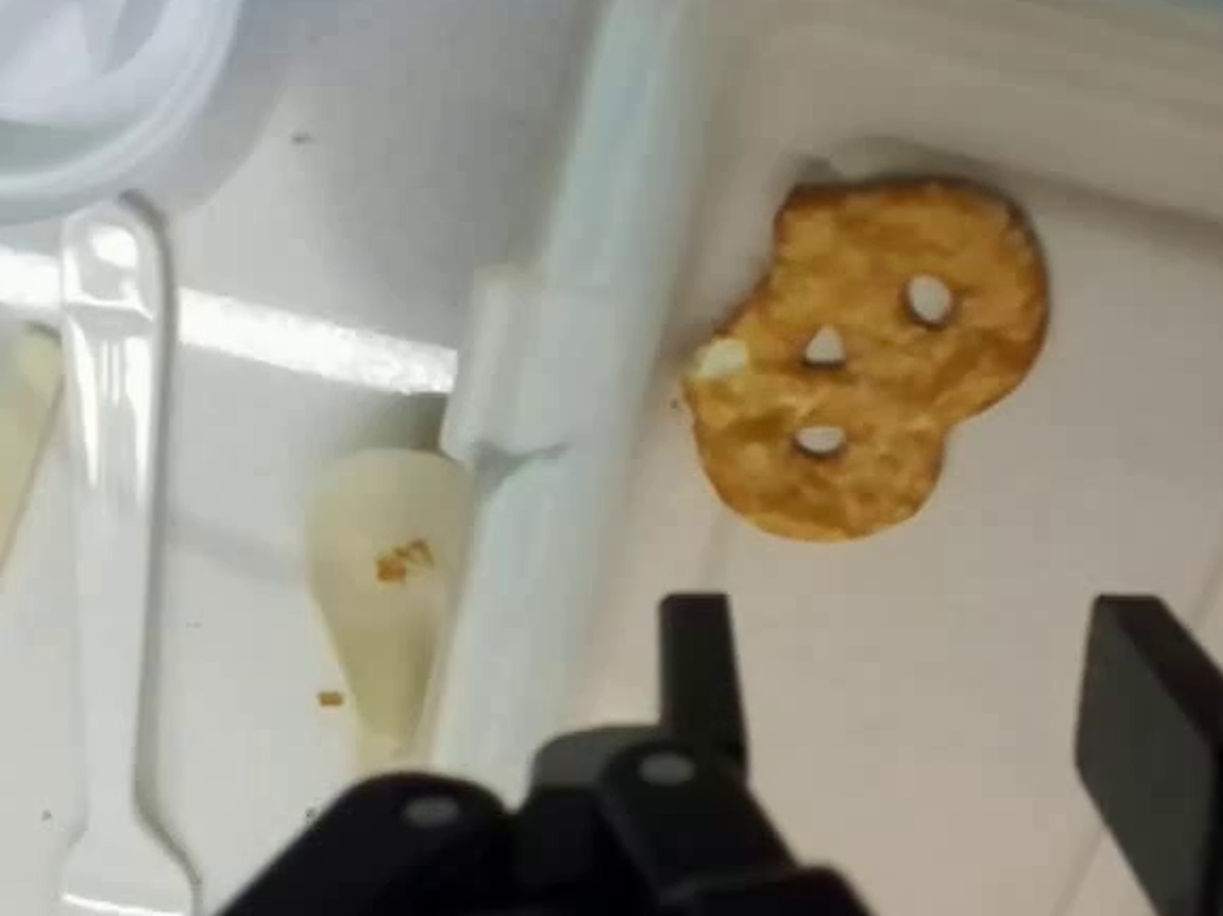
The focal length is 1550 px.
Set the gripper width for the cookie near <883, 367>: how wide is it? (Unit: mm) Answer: roughly 39 mm
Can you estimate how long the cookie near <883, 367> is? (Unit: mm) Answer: roughly 62 mm
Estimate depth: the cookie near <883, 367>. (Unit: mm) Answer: roughly 233 mm
